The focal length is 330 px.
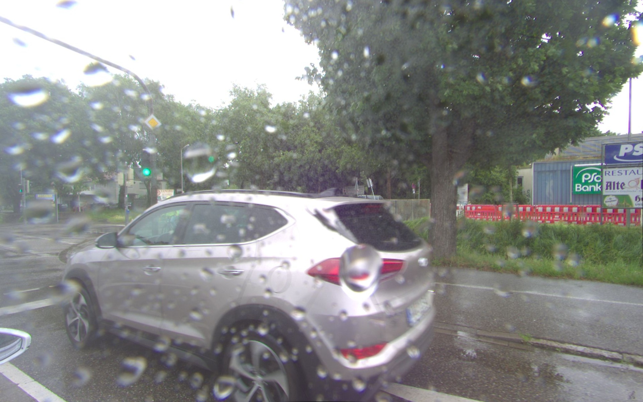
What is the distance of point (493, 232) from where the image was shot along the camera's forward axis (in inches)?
508

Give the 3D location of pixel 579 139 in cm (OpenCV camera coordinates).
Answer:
(503, -126, 641)

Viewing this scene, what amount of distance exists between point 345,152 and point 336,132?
38.1 metres

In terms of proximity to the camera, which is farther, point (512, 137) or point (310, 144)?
point (310, 144)

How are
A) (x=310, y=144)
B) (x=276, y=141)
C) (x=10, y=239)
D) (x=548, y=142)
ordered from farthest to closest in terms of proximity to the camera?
(x=276, y=141)
(x=310, y=144)
(x=10, y=239)
(x=548, y=142)

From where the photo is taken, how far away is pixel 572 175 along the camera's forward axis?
81.6 feet

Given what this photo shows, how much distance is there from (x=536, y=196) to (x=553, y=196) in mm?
1160

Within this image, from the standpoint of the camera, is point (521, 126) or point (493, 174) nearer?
point (521, 126)

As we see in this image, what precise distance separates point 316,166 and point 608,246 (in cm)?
3688

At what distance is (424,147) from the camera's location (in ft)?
25.6

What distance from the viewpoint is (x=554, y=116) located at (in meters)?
6.81

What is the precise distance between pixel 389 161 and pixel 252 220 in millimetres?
7574

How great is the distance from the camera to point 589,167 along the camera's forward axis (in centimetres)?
2429

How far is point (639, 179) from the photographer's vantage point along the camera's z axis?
1189 cm

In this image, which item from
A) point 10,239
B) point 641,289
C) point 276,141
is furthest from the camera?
point 276,141

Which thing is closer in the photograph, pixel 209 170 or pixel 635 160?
pixel 635 160

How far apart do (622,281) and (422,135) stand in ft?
14.4

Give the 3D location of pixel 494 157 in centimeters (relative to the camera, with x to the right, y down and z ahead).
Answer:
(385, -107, 733)

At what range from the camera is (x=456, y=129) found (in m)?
7.69

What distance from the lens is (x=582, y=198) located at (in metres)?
24.7

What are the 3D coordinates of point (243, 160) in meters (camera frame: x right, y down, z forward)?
(-14.93, -8.43, 62.31)

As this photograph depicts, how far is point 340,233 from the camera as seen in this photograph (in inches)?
85.4

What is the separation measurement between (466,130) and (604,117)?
2.58 metres
